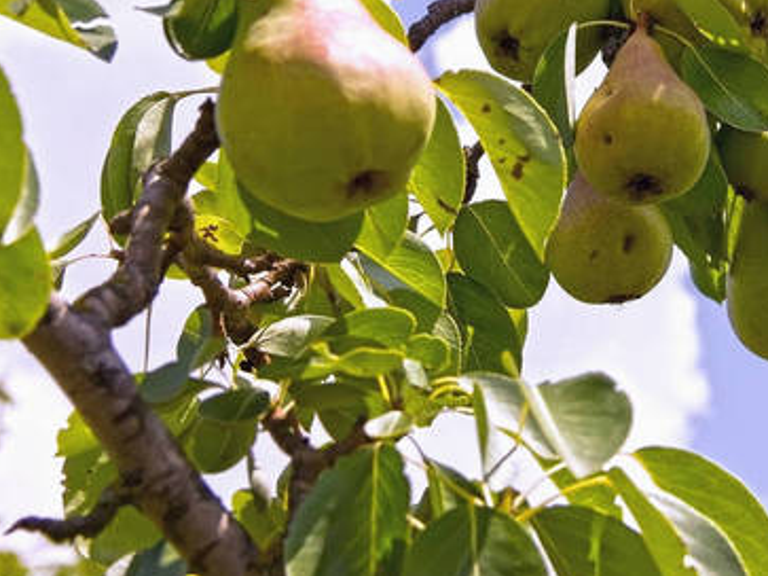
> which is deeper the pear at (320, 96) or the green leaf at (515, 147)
green leaf
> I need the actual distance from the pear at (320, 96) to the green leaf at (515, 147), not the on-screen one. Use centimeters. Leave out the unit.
13.2
